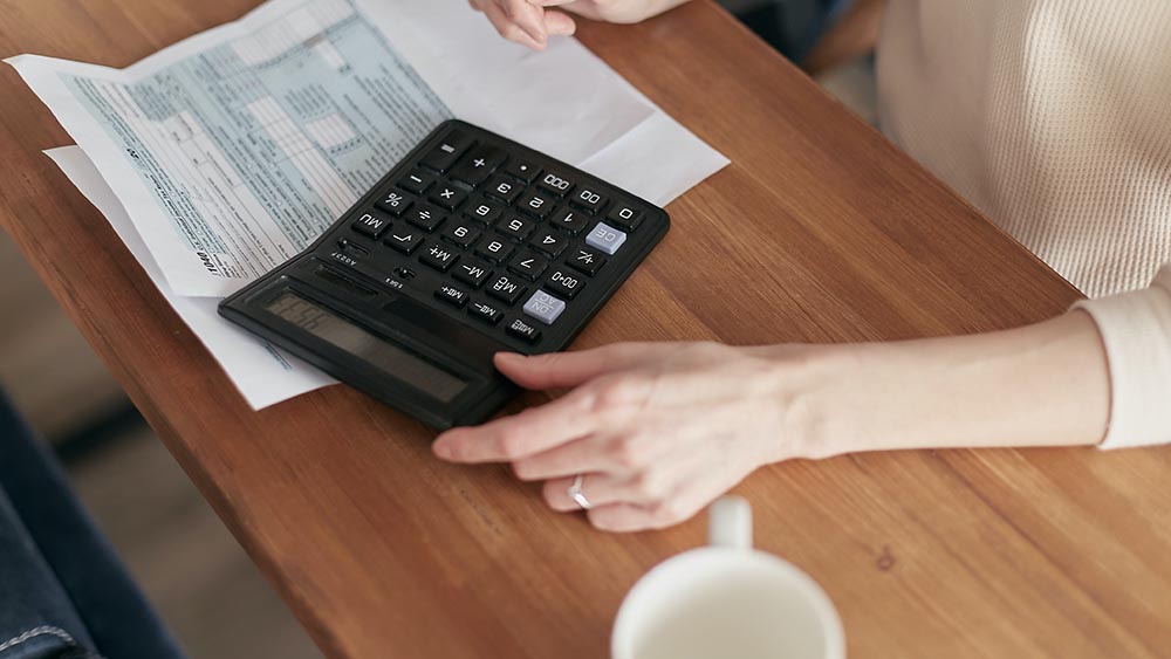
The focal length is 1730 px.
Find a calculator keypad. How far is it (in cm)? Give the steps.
Position in the image: (499, 232)
Opposite edges: (356, 213), (621, 253)
Size in the image = sqrt((621 - 356)^2 + (253 - 213)^2) = 268 px
True size: about 16.0 cm
Distance = focal length * true size / size in the image = 1730 * 16.0 / 268 = 103.3 cm
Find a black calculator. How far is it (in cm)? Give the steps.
Position in the image: (454, 274)
Opposite edges: (272, 341), (651, 204)
Size in the image = sqrt((651 - 272)^2 + (341 - 204)^2) = 403 px
True size: about 23.6 cm
Distance = focal length * true size / size in the image = 1730 * 23.6 / 403 = 101.3 cm
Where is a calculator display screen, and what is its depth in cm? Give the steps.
Position in the image: (365, 347)
Opposite edges: (274, 300), (459, 391)
Size in the image = sqrt((459 - 274)^2 + (391 - 300)^2) = 206 px
True size: about 11.7 cm
Distance = focal length * true size / size in the image = 1730 * 11.7 / 206 = 98.3 cm
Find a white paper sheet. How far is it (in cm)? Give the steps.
Position in the image: (199, 313)
Opposite edges: (49, 151), (290, 397)
Size in the image = sqrt((290 - 49)^2 + (397 - 151)^2) = 344 px
True size: about 19.7 cm
Distance = focal length * true size / size in the image = 1730 * 19.7 / 344 = 99.1 cm
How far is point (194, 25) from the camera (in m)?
1.202
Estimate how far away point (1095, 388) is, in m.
0.957
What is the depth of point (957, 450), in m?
0.967
